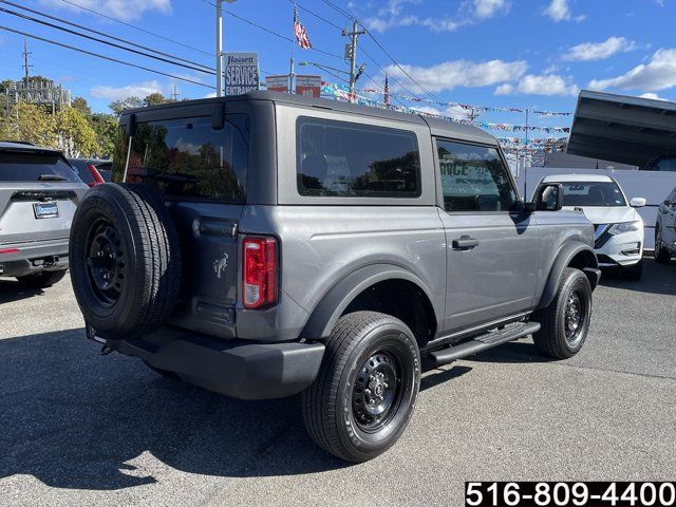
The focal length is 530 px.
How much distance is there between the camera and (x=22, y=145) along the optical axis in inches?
252

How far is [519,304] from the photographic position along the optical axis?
14.2ft

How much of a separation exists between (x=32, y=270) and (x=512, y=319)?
518 centimetres

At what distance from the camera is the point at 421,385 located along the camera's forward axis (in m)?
4.23

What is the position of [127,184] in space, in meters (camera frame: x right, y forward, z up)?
(-1.17, 2.95, 0.38)

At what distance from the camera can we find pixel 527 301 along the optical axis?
4.42 m

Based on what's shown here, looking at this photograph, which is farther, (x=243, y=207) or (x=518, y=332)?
(x=518, y=332)

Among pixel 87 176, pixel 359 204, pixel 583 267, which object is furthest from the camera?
pixel 87 176

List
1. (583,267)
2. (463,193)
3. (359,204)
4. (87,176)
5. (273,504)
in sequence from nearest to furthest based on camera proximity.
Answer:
(273,504)
(359,204)
(463,193)
(583,267)
(87,176)

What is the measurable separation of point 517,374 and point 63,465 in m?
3.44

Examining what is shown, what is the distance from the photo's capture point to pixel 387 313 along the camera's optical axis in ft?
11.7

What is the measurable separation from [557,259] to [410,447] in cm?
235

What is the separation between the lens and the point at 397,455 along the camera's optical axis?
315 cm

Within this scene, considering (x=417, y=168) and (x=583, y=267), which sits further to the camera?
(x=583, y=267)

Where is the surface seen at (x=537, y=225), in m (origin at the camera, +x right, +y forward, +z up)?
(1.65, 4.41, 0.23)

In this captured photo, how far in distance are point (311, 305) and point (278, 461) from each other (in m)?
0.98

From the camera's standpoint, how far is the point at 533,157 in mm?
33812

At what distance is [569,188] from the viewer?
948 cm

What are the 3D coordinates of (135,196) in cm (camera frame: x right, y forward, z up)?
(-106, 278, 30)

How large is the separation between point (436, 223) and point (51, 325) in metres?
4.27

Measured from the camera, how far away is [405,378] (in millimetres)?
3270

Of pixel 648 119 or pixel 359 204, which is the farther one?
pixel 648 119

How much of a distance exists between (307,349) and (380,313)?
0.72 m
